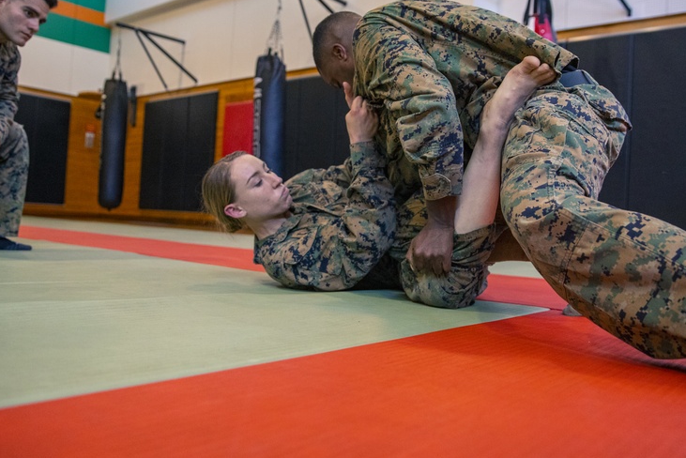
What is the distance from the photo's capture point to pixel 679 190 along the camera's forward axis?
4417 millimetres

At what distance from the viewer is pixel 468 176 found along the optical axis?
162cm

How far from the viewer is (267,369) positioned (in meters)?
1.06

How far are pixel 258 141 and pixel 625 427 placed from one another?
18.5 feet

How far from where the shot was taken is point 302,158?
686 cm

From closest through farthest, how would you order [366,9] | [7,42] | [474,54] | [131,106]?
[474,54]
[7,42]
[366,9]
[131,106]

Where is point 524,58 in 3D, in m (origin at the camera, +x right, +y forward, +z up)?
(0.50, 1.58, 0.47)

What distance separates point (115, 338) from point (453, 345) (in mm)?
734

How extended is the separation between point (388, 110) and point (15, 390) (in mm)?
1109

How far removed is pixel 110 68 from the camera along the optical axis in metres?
10.4

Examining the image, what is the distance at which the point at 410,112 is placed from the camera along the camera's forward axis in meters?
1.51

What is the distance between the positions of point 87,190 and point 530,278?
8586mm

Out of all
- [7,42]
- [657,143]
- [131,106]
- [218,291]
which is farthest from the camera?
[131,106]

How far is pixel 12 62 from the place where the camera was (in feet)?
10.1

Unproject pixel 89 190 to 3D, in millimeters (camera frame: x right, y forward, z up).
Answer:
(-4279, 9924, 664)

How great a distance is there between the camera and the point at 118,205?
8400 mm

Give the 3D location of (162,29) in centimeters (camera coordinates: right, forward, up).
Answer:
(-290, 936, 322)

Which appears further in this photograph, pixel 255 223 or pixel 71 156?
pixel 71 156

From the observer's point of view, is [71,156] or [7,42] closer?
[7,42]

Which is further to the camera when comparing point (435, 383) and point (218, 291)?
point (218, 291)

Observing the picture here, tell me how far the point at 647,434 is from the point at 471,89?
1.16 metres

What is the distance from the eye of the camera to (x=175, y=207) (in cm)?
855

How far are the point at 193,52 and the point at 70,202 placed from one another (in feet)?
10.8
